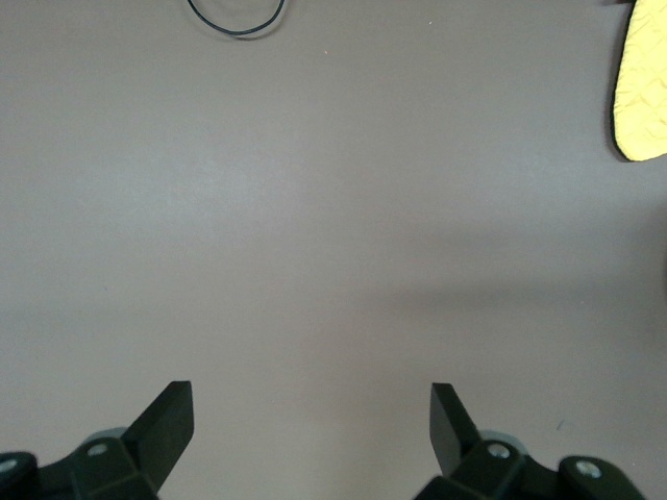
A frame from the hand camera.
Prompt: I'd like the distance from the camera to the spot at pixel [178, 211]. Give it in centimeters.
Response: The range from the camera to the spot at pixel [178, 211] is 61.0 cm.

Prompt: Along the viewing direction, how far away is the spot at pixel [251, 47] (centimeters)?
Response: The spot at pixel [251, 47] appears at a camera distance of 58.3 cm.

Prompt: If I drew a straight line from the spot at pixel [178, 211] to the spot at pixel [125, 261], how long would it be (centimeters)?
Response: The direct distance between the spot at pixel [178, 211] and the spot at pixel [125, 261] works out to 11.5 cm.

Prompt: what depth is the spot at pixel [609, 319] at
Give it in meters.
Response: The spot at pixel [609, 319] appears at a camera distance of 0.625 m.

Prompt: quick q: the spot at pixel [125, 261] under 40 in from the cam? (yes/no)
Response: yes

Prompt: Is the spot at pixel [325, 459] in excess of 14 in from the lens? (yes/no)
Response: yes

